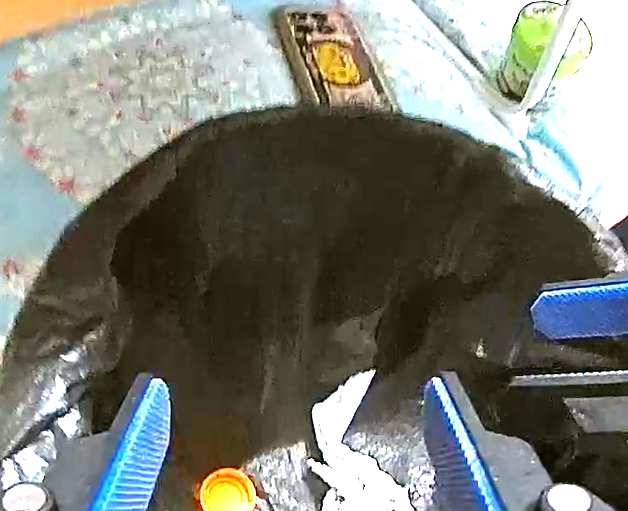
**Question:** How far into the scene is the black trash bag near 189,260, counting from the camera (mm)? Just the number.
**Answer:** 216

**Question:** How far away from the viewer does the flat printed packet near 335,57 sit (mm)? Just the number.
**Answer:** 461

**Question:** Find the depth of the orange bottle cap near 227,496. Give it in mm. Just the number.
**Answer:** 284

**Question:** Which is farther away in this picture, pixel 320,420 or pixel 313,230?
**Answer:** pixel 320,420

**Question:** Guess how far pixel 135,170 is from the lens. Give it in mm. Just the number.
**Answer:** 184

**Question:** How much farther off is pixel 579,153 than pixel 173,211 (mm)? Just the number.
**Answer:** 295

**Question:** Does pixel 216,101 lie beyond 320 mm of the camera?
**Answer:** yes

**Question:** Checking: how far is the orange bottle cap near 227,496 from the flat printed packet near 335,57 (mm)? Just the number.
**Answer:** 346

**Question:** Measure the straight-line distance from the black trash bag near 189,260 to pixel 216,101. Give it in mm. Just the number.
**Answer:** 226

